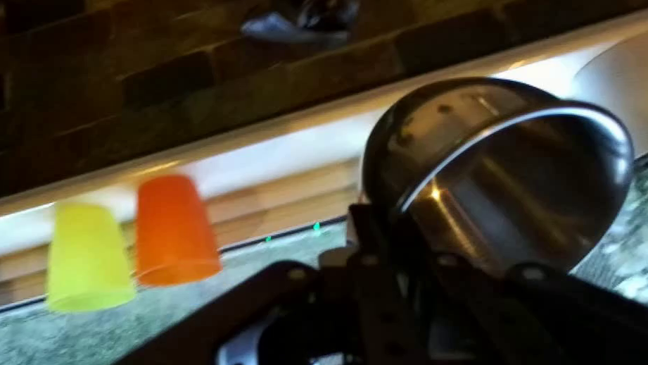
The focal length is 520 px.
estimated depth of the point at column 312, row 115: 0.445 metres.
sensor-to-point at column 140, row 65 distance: 0.512 metres.
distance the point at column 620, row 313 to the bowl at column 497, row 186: 0.113 metres.
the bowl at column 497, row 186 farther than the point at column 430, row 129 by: 0.055 metres.
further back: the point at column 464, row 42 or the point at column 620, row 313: The point at column 464, row 42.
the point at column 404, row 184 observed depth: 0.159 metres.
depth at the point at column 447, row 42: 0.489 metres.
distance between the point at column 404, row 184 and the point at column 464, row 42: 0.367 metres.
